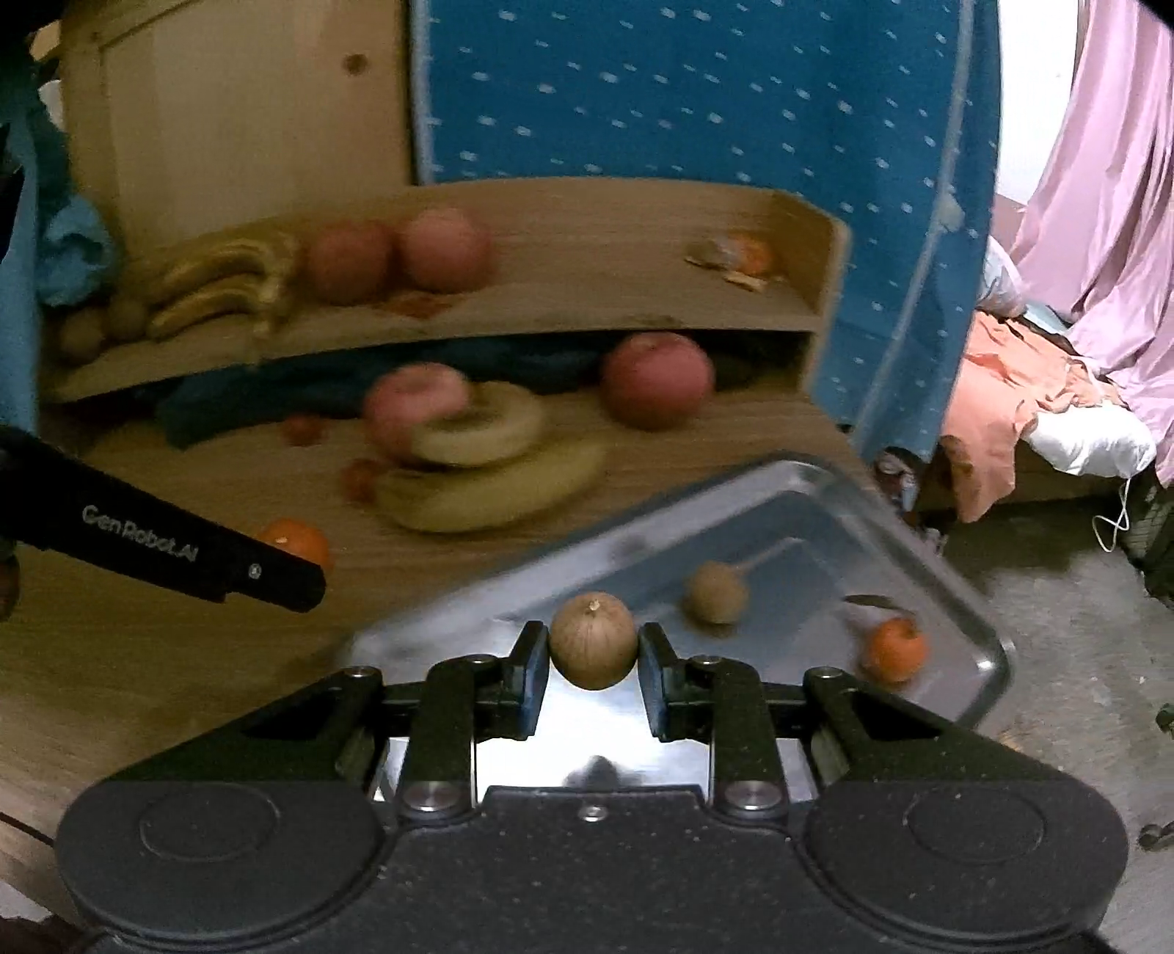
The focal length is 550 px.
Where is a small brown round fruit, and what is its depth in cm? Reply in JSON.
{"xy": [593, 641], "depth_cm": 13.7}
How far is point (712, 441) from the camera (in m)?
0.353
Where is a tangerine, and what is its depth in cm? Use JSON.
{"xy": [894, 650], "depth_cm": 21.3}
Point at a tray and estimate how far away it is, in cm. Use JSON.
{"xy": [734, 514], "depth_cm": 30.1}
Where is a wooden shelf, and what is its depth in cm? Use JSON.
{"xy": [514, 316], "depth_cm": 33.6}
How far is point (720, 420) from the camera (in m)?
0.370
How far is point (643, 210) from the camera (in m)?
0.388
